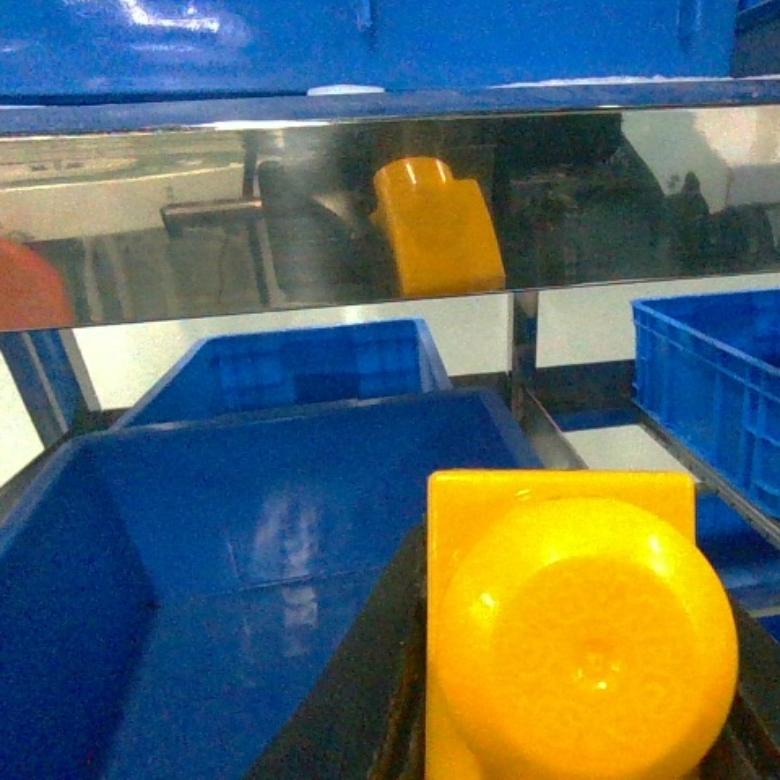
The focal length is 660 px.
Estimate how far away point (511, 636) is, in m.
0.064
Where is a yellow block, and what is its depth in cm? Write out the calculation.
Location: (577, 642)
Edges: (429, 625), (733, 625)
Size in pixels = 733 - 429 = 304 px
Actual size ≈ 3.0 cm
Depth = focal length × actual size / size in pixels = 660 × 3.0 / 304 = 6.5 cm
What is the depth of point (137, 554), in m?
0.567
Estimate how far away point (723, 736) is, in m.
0.065
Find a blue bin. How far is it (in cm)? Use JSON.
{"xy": [251, 538], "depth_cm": 58.7}
